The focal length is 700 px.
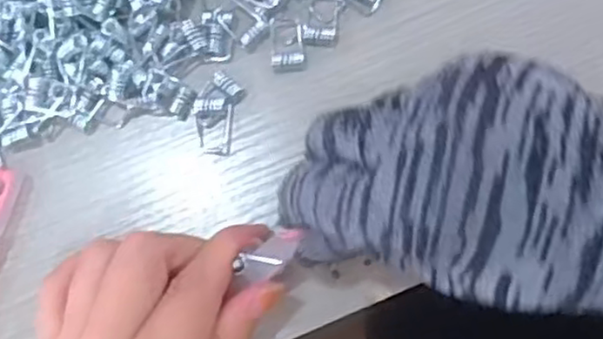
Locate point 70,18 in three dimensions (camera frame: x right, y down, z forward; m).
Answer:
(-0.099, -0.064, 0.292)

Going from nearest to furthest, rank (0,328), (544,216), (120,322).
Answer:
(544,216) → (120,322) → (0,328)

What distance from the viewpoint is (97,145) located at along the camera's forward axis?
0.295m

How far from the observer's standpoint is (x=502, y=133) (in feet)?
0.668

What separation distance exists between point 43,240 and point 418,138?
0.558 feet

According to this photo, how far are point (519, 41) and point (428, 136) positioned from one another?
12.3cm

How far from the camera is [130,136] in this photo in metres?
0.294

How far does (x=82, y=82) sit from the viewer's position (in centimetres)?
29.2

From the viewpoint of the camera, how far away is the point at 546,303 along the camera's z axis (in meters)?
0.222

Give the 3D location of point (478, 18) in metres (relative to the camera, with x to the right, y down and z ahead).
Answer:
(0.077, -0.066, 0.302)

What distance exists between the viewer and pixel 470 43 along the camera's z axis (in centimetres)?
30.2

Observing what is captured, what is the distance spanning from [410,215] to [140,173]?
5.19 inches

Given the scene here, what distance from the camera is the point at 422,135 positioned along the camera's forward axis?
0.205m

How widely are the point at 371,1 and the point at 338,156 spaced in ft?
0.331

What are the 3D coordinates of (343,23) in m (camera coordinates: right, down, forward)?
(0.018, -0.064, 0.300)

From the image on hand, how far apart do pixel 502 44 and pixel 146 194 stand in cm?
16.5

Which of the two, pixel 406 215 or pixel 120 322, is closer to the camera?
pixel 406 215

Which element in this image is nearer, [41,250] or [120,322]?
[120,322]

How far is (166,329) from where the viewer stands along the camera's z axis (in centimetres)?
23.4

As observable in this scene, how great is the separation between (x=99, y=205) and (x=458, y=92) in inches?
6.22

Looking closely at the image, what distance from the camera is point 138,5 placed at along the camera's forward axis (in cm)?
29.2

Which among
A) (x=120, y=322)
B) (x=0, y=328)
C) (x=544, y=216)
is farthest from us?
(x=0, y=328)
